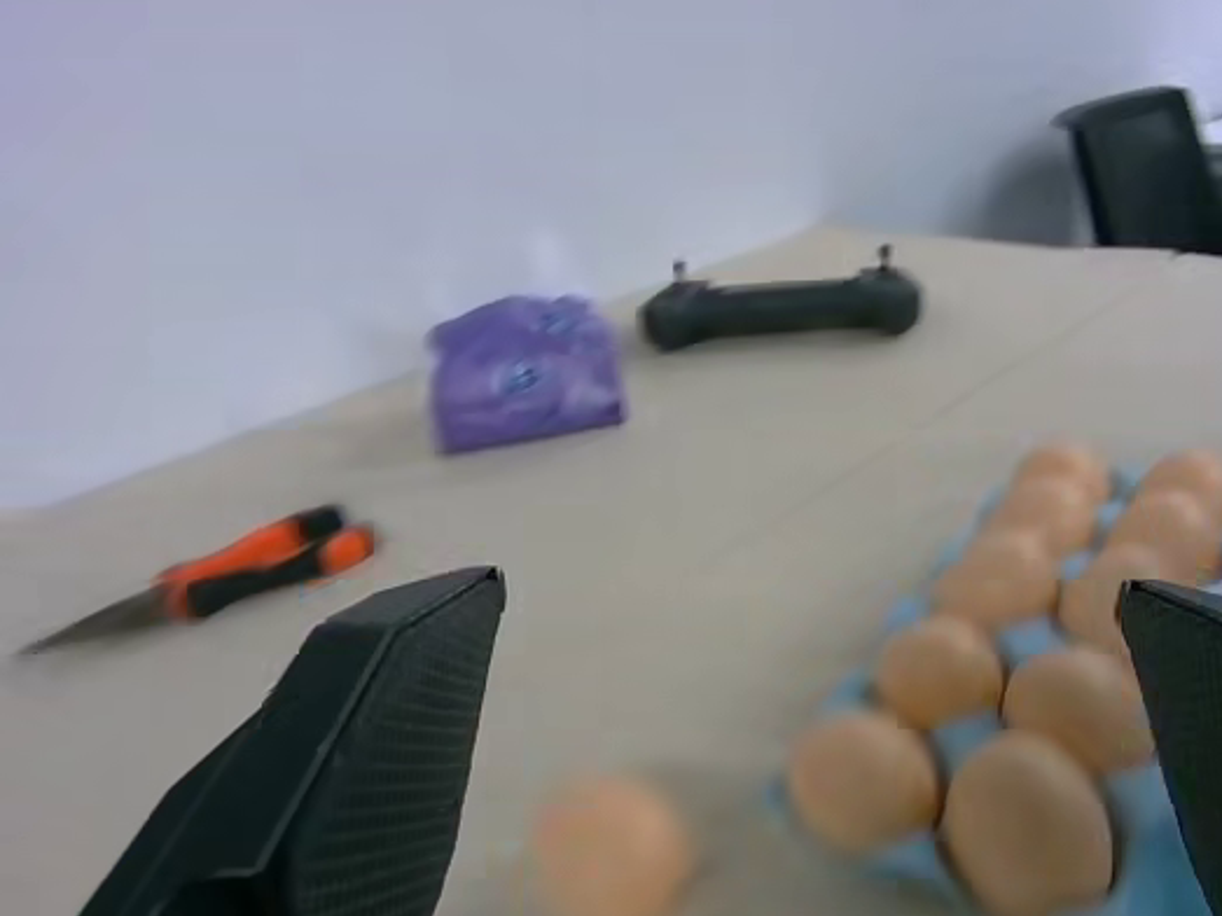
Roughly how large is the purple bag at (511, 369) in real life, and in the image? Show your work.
Physical size: about 11.2 cm
Edges: (434, 383), (618, 351)
Size in pixels = sqrt((618 - 434)^2 + (383 - 351)^2) = 187 px
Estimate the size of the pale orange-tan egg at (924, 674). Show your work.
Physical size: about 3.6 cm
Edges: (877, 689), (994, 653)
Size in pixels = sqrt((994 - 877)^2 + (689 - 653)^2) = 122 px
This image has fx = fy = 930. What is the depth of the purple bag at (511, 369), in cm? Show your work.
Depth = focal length * physical size / size in pixels = 930 * 11.2 / 187 = 55.7 cm
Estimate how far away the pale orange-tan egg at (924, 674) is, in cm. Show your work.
Depth = focal length * physical size / size in pixels = 930 * 3.6 / 122 = 27.4 cm
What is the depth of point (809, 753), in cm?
24.4
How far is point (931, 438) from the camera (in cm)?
52.2
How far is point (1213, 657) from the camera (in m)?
0.085
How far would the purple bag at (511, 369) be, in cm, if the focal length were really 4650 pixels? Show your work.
Depth = focal length * physical size / size in pixels = 4650 * 11.2 / 187 = 278.5 cm
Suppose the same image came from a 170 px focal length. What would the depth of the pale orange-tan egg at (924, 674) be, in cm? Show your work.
Depth = focal length * physical size / size in pixels = 170 * 3.6 / 122 = 5.0 cm
